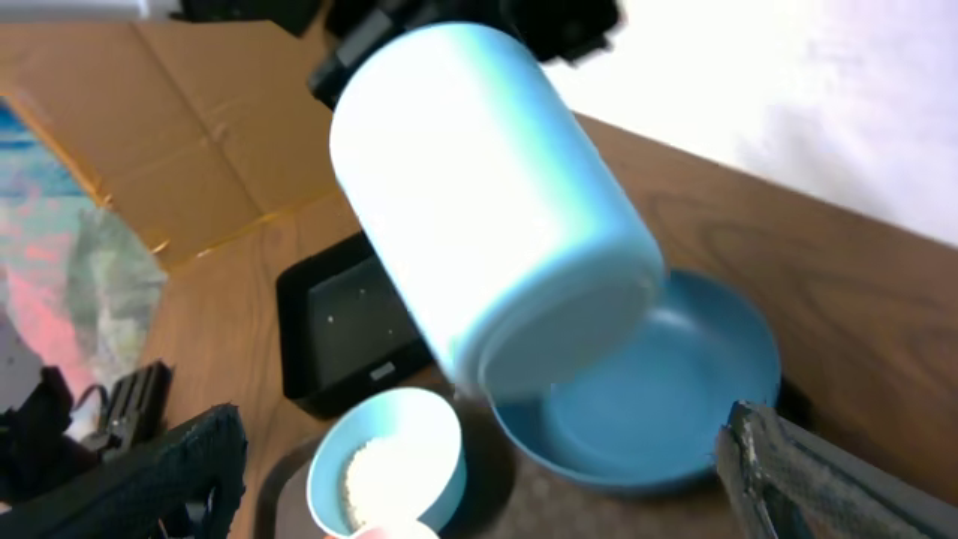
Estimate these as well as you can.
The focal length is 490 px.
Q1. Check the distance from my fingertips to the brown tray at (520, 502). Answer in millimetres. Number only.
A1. 280

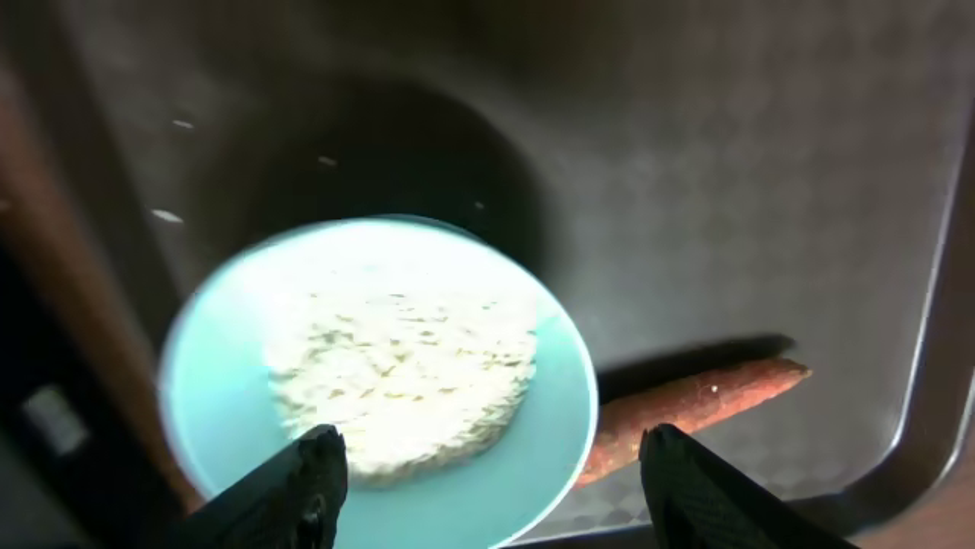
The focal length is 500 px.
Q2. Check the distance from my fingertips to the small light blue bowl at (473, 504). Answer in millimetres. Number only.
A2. 89

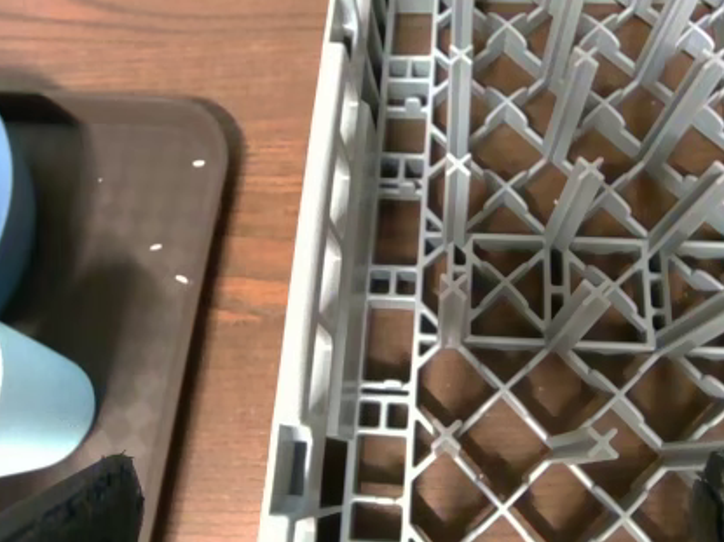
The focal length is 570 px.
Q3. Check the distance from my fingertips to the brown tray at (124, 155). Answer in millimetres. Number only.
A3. 322

